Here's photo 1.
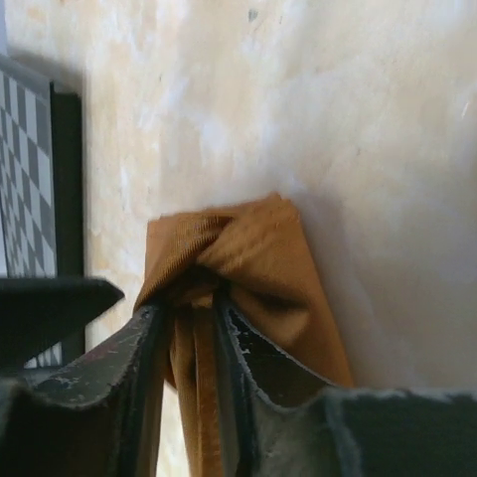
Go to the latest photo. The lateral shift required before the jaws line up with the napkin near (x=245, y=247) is 1.6 cm to the right.
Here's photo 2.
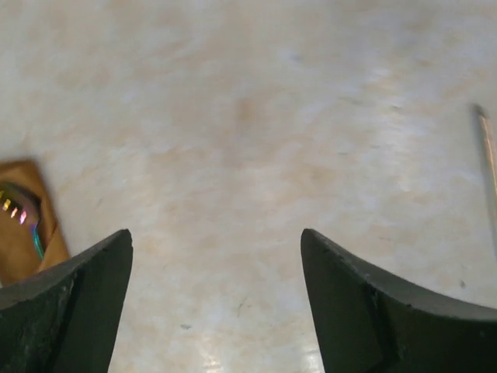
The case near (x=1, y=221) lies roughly 29.2 cm from the fingertips.
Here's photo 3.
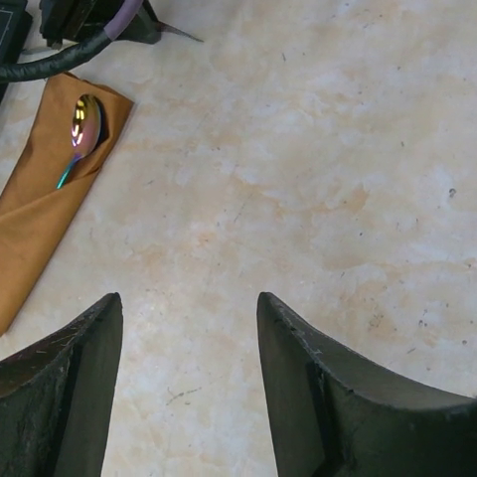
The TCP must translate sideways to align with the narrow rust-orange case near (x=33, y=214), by 14.7 cm to the left.
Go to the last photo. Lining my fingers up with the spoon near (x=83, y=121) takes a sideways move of 9.6 cm to the left.
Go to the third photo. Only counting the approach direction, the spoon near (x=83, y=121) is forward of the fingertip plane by 23.7 cm.
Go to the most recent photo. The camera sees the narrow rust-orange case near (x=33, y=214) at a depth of 38.8 cm.
